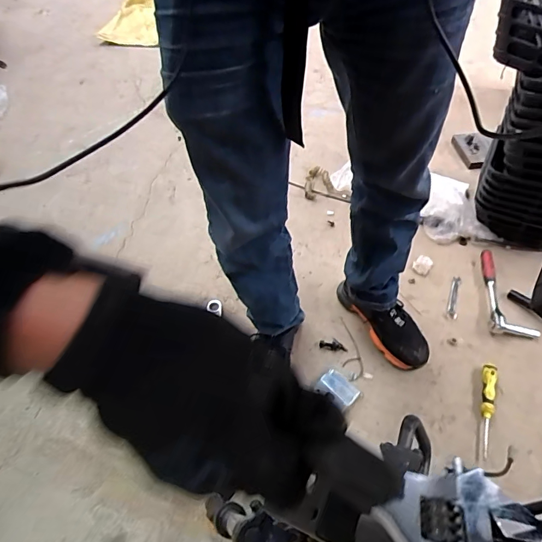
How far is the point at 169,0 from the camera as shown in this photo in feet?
1.260

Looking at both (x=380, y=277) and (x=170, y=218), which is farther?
(x=170, y=218)

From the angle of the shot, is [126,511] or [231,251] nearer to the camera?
[231,251]

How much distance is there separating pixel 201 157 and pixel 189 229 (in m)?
0.723

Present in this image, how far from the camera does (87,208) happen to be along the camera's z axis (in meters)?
1.235

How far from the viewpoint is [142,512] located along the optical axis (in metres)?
0.758

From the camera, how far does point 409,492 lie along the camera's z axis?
19.9 cm

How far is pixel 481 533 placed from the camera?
0.630 feet

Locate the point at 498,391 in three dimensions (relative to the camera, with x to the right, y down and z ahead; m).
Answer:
(0.489, 0.259, 0.843)

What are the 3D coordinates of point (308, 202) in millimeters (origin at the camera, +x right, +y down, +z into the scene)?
(116, -213, 1218)

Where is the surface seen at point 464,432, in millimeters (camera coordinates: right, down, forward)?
(397, 333, 806)

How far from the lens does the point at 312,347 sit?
3.075ft

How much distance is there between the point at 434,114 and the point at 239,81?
0.927 ft

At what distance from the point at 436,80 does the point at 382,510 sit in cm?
48.3

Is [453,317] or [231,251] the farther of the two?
[453,317]

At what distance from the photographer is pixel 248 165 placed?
0.481 meters

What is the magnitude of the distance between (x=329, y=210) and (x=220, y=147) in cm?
76.5

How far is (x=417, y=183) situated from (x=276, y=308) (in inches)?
12.78

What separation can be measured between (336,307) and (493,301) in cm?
39.2

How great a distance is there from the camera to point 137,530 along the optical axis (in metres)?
0.738

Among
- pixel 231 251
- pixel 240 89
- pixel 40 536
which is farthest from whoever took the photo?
pixel 40 536

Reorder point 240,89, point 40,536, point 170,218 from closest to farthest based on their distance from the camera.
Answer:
point 240,89
point 40,536
point 170,218

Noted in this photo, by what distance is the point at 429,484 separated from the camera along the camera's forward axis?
0.200 meters
